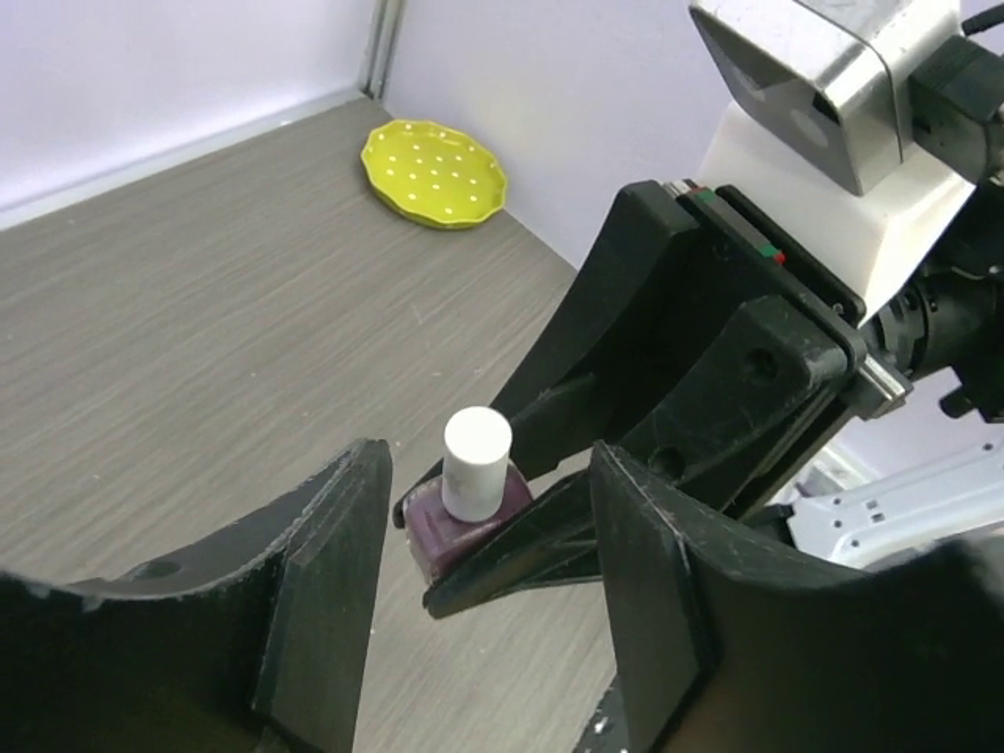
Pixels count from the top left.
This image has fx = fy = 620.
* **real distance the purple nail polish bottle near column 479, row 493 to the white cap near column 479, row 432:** 1.8 centimeters
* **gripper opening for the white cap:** 1.5 centimeters
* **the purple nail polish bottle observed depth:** 15.0 centimeters
